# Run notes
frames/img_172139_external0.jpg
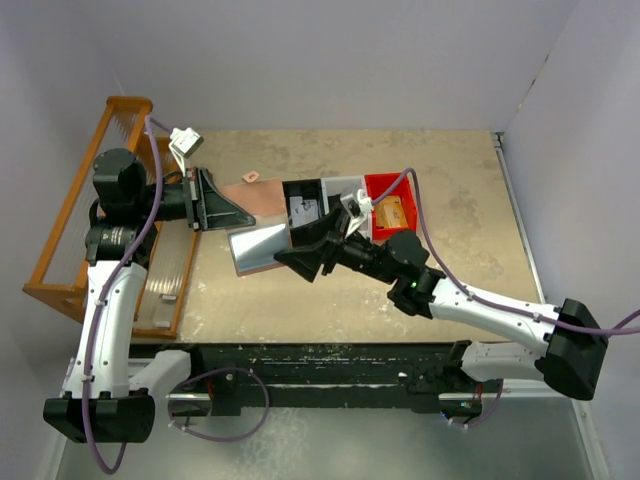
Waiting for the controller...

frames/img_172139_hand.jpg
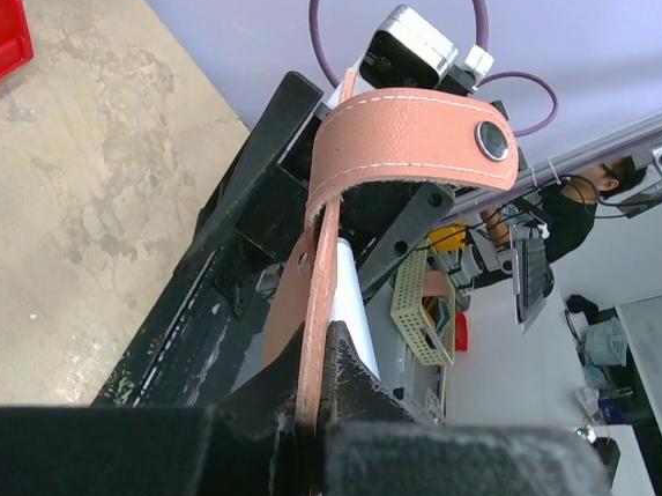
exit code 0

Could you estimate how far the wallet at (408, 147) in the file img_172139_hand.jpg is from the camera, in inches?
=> Roughly 3.4 inches.
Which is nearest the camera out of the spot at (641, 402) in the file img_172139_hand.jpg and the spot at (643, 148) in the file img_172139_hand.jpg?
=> The spot at (643, 148) in the file img_172139_hand.jpg.
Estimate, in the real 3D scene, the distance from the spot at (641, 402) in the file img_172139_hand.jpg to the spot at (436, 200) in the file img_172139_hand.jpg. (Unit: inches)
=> Roughly 127.6 inches.
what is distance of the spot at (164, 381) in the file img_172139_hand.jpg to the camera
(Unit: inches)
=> Roughly 21.2 inches.
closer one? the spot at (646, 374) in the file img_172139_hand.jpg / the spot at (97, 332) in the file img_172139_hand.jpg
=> The spot at (97, 332) in the file img_172139_hand.jpg.
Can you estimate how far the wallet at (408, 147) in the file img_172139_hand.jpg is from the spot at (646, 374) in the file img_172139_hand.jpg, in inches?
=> Roughly 136.7 inches.
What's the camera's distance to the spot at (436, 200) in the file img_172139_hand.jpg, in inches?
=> Roughly 9.6 inches.
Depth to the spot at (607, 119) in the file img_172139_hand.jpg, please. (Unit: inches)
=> Roughly 30.4 inches.
